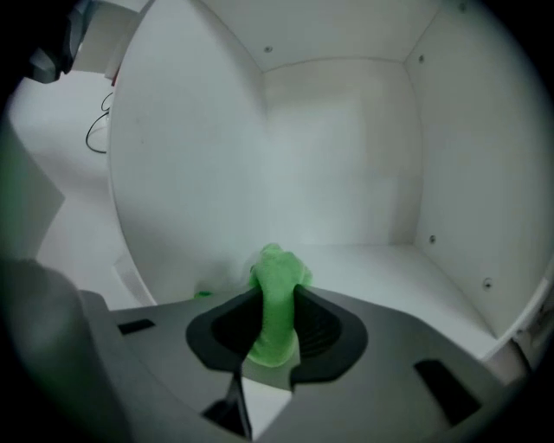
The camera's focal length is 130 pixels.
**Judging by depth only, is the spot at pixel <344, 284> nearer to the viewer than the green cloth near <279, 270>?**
no

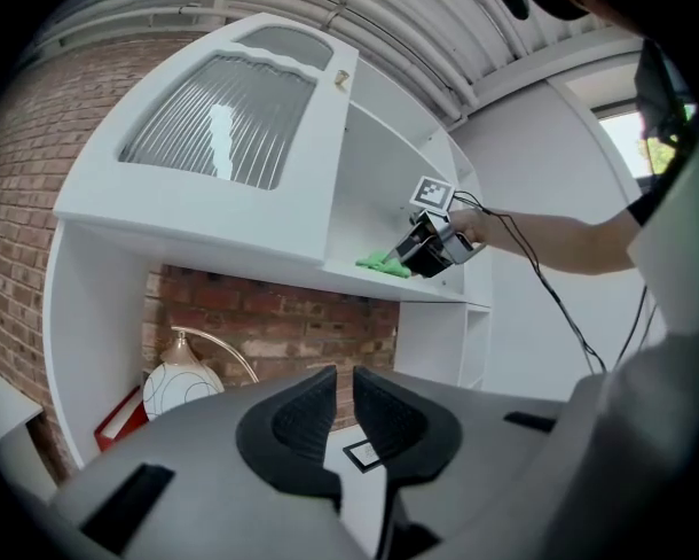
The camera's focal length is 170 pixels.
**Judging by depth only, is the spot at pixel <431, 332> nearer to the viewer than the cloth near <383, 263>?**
no

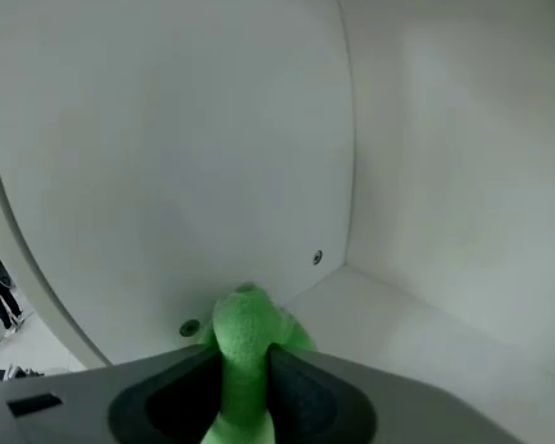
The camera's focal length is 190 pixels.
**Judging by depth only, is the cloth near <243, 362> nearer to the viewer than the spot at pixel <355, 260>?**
yes

